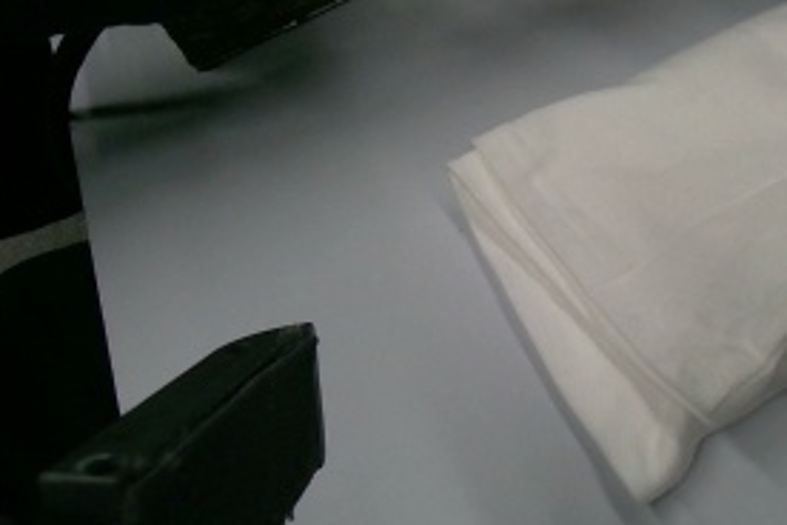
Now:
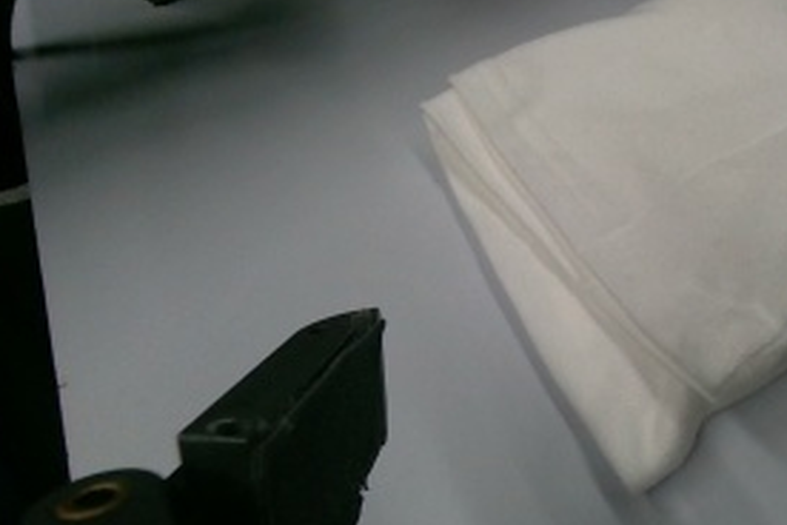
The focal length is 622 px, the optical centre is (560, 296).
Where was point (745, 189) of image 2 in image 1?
[734, 240]
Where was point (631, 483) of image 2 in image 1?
[637, 495]
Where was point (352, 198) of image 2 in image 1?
[384, 245]
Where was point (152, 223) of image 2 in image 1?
[201, 268]
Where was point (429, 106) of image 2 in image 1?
[454, 165]
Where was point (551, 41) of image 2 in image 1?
[563, 107]
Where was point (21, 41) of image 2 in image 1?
[78, 104]
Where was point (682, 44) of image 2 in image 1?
[679, 111]
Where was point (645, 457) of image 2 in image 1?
[650, 472]
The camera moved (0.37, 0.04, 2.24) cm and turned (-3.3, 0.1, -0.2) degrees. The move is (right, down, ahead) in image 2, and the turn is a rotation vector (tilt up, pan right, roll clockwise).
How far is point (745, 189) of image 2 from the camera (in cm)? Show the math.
Match in image 1: (734, 240)
Lens distortion: small
With the camera's turn undone = (734, 240) rotated by (3.3, -0.1, 0.2) degrees = (734, 204)
Parallax in y = 204 - 189 = 15 px
Pixels from centre = 204 - 296 = -92 px
Depth = (focal length · move down - pixels from centre · move ahead) / parallax = (622 · 0.04 - (-92) · 2.24) / 15 = (24.88 - (-206.08)) / 15 = 230.96 / 15 = 15.4 cm
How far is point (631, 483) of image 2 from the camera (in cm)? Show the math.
Match in image 1: (637, 495)
Lens distortion: small
With the camera's turn undone = (637, 495) rotated by (3.3, -0.1, 0.2) degrees = (634, 456)
Parallax in y = 456 - 483 = -27 px
Pixels from centre = 456 - 296 = 160 px
Depth = (focal length · move down - pixels from centre · move ahead) / parallax = (622 · 0.04 - 160 · 2.24) / (-27) = (24.88 - 358.4) / (-27) = -333.52 / (-27) = 12.4 cm
